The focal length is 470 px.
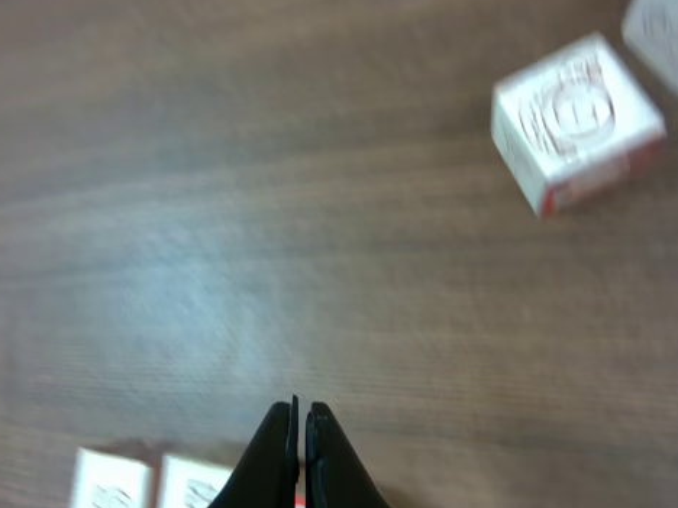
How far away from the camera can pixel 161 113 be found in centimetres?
21.5

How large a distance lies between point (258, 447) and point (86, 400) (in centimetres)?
15.5

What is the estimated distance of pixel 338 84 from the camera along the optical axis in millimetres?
189

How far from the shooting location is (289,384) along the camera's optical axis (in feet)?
0.55

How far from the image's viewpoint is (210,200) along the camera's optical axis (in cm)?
19.4

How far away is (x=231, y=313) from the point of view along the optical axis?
0.587ft

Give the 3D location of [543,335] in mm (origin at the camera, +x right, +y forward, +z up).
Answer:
(62, 148, -25)

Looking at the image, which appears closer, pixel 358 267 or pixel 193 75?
pixel 358 267

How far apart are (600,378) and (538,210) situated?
5.2cm

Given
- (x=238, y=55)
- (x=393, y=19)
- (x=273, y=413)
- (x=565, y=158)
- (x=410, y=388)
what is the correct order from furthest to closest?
(x=238, y=55) > (x=393, y=19) > (x=410, y=388) > (x=565, y=158) > (x=273, y=413)

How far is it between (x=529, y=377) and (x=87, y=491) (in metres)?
0.14

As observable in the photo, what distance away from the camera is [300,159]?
0.19 metres

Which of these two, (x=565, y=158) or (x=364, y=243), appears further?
(x=364, y=243)

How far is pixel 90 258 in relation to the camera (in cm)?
20.7

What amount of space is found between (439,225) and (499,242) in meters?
0.02

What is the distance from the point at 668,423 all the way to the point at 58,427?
21.9 cm

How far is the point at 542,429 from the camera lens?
142 millimetres

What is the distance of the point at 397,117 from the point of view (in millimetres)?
178

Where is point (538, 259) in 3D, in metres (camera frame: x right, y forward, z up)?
(0.062, 0.153, -0.002)

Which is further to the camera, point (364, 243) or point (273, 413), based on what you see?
point (364, 243)

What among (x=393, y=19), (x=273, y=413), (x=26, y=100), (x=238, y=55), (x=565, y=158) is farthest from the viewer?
(x=26, y=100)

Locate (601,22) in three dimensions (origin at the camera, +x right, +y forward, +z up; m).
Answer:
(0.088, 0.164, 0.078)

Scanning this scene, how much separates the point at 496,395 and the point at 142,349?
135 millimetres
